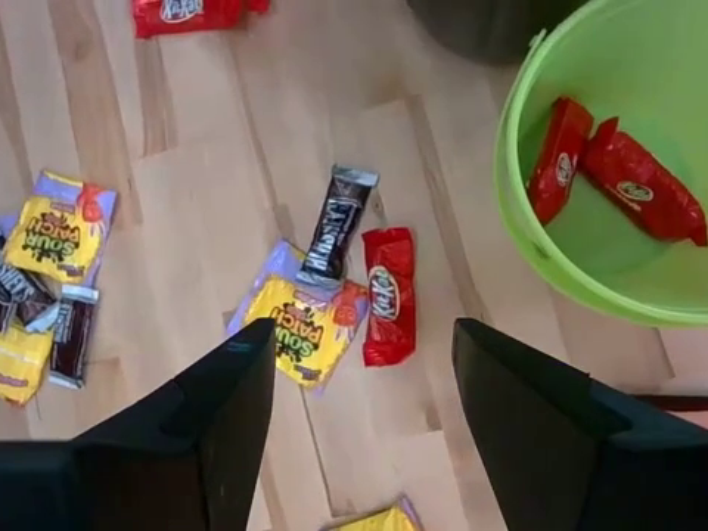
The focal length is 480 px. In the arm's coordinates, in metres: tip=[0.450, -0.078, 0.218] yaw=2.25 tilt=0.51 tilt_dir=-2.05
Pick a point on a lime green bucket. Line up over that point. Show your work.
Lime green bucket: pixel (682, 65)
Going straight down, the gripper lands at: (418, 325)
Error right in the picture ≈ 0.139 m
Error up in the picture ≈ 0.134 m
Picture right, in the arm's axes = (cos(yaw), sin(yaw)) = (cos(2.25), sin(2.25)) = (-0.628, 0.778)
Picture up, in the arm's axes = (-sin(yaw), cos(yaw)) = (-0.778, -0.628)
Move = error right × picture right + error up × picture up = 0.139 × (-0.628, 0.778) + 0.134 × (-0.778, -0.628) = (-0.192, 0.024) m
New position = tip + move = (0.450, -0.078) + (-0.192, 0.024) = (0.258, -0.054) m
Length of the move = √((-0.192)² + 0.024²) = 0.193 m
Lined up to begin with (within 0.02 m)? 0.193 ≥ 0.02, so no
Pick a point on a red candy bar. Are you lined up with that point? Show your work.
Red candy bar: pixel (390, 251)
Going straight down, the gripper lands at: (418, 325)
Error right in the picture ≈ -0.017 m
Error up in the picture ≈ 0.047 m
Picture right, in the arm's axes = (cos(yaw), sin(yaw)) = (cos(2.25), sin(2.25)) = (-0.628, 0.778)
Picture up, in the arm's axes = (-sin(yaw), cos(yaw)) = (-0.778, -0.628)
Move = error right × picture right + error up × picture up = -0.017 × (-0.628, 0.778) + 0.047 × (-0.778, -0.628) = (-0.026, -0.043) m
New position = tip + move = (0.450, -0.078) + (-0.026, -0.043) = (0.424, -0.121) m
Length of the move = √((-0.026)² + (-0.043)²) = 0.050 m
Lined up (within 0.02 m)? 0.050 ≥ 0.02, so no
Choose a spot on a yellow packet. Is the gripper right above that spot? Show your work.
Yellow packet: pixel (3, 359)
Going straight down, the gripper lands at: (418, 325)
Error right in the picture ≈ -0.314 m
Error up in the picture ≈ -0.028 m
Picture right, in the arm's axes = (cos(yaw), sin(yaw)) = (cos(2.25), sin(2.25)) = (-0.628, 0.778)
Picture up, in the arm's axes = (-sin(yaw), cos(yaw)) = (-0.778, -0.628)
Move = error right × picture right + error up × picture up = -0.314 × (-0.628, 0.778) + (-0.028) × (-0.778, -0.628) = (0.219, -0.227) m
New position = tip + move = (0.450, -0.078) + (0.219, -0.227) = (0.669, -0.305) m
Length of the move = √(0.219² + (-0.227)²) = 0.315 m
Lined up (within 0.02 m)? 0.315 ≥ 0.02, so no
